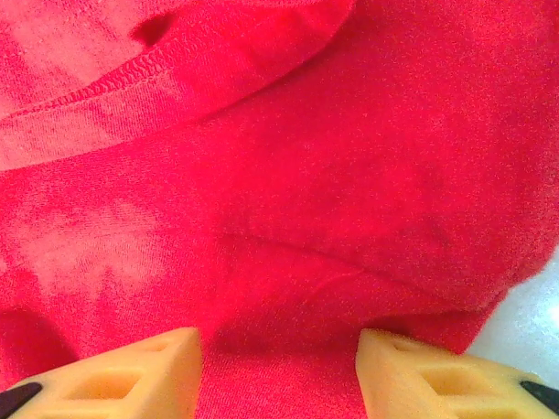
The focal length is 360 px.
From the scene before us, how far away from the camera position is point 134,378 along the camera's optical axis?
0.231ft

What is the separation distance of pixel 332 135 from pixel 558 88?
4.3 cm

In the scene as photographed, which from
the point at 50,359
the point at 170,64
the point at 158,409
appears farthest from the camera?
the point at 50,359

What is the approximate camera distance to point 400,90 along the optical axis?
0.077 meters

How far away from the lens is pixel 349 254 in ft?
0.276

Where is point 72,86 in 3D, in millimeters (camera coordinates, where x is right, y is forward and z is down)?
(-56, 96, -33)

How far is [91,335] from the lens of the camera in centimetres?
12.1

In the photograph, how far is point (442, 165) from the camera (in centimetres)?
7.6

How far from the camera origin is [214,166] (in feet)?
0.315

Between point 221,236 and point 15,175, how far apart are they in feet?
0.240

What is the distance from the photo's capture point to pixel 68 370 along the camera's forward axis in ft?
0.225

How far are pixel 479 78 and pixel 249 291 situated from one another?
0.233 ft

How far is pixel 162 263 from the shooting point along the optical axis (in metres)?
0.104

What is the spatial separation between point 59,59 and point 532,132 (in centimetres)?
11.3

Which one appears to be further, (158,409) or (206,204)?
(206,204)

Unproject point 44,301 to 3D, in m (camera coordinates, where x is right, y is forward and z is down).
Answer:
(-0.082, 0.125, 0.032)

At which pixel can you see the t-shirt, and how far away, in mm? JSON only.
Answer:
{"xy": [308, 168], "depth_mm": 87}

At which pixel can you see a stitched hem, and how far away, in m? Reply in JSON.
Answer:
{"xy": [124, 86], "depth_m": 0.092}

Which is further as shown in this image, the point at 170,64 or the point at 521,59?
the point at 170,64
